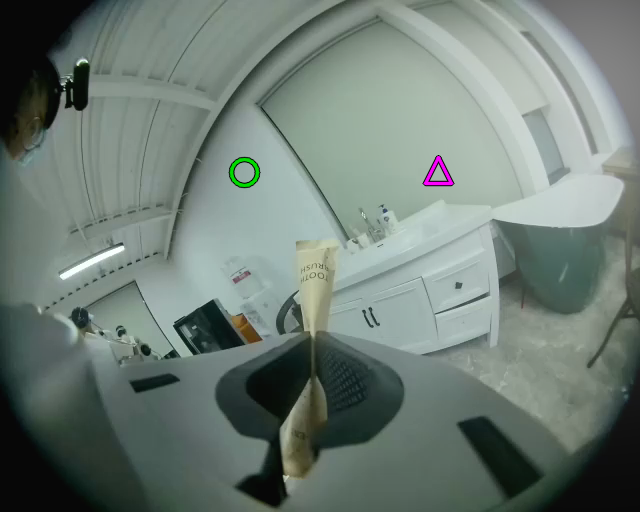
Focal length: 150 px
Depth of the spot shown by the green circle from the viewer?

126.6 cm.

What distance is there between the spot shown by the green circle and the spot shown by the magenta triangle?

163.9 cm.

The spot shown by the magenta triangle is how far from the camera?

81.5 cm.

